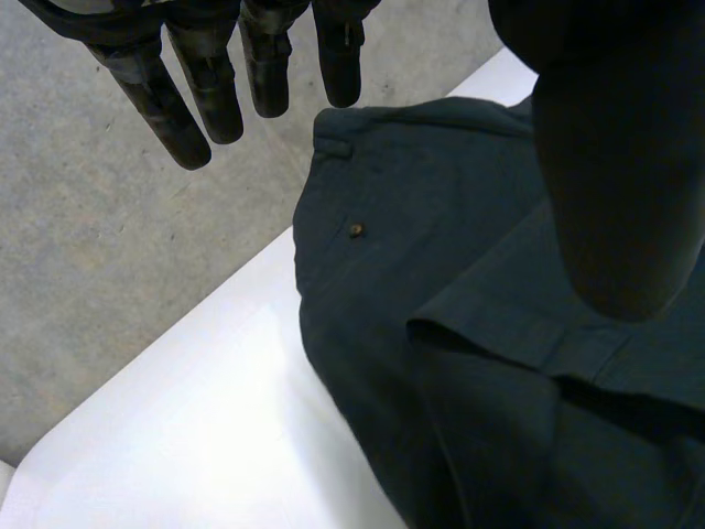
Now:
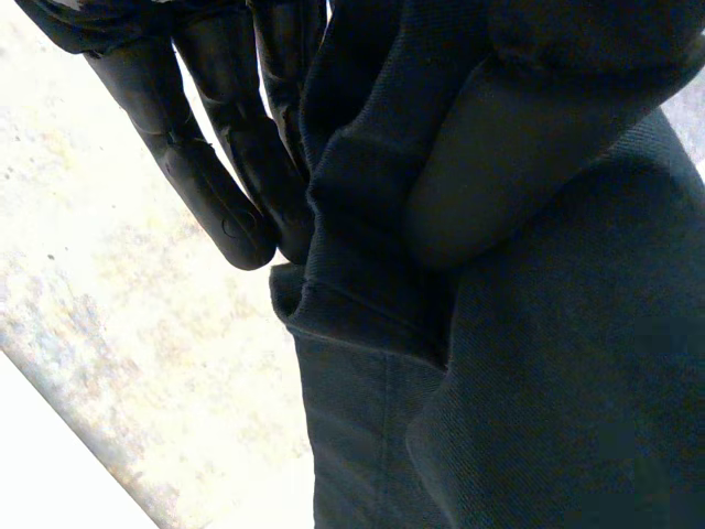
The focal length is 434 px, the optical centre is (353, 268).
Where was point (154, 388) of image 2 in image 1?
out of view
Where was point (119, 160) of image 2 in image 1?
out of view
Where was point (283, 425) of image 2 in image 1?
[122, 311]
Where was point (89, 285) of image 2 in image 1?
out of view
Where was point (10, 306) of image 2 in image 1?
out of view
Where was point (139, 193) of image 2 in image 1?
out of view
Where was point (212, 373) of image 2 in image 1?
[13, 256]
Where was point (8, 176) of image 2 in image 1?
out of view
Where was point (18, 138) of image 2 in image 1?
out of view
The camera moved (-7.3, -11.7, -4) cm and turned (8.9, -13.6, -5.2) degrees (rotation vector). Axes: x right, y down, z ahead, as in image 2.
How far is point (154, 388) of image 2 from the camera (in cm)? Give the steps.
In image 1: out of view, so can't triangulate
Depth by eye ≈ 64.0 cm
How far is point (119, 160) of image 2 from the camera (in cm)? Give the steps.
In image 1: out of view, so can't triangulate
Depth by eye ≈ 59.8 cm
